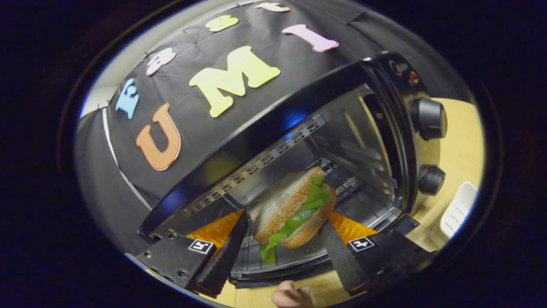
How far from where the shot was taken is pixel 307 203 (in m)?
0.105

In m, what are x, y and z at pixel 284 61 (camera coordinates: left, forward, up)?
(-0.041, 0.460, 0.473)

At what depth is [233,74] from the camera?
1.561ft

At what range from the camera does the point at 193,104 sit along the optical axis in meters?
0.476

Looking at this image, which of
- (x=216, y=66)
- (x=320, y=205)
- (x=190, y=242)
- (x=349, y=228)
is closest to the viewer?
(x=190, y=242)

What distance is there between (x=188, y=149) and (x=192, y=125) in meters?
0.113

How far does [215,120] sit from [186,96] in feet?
0.724

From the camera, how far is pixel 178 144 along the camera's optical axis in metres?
0.486

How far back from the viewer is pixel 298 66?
1.513 ft

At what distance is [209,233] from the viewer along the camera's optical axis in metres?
0.083

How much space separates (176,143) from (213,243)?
588 millimetres

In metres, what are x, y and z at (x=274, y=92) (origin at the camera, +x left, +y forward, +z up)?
(0.000, 0.489, 0.292)

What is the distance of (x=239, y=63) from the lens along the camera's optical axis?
466mm

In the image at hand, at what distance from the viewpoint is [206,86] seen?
1.563 ft

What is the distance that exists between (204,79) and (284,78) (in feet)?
1.189

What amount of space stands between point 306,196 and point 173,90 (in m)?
0.744

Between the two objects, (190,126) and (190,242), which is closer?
(190,242)

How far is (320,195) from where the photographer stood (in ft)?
0.355

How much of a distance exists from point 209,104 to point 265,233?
0.566 m

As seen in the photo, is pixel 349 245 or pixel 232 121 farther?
pixel 232 121

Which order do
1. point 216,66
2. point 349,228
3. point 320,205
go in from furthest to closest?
1. point 216,66
2. point 320,205
3. point 349,228

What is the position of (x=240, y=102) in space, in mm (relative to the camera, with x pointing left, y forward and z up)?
(138, 495, 245)

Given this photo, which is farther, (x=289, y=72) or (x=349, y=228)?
(x=289, y=72)
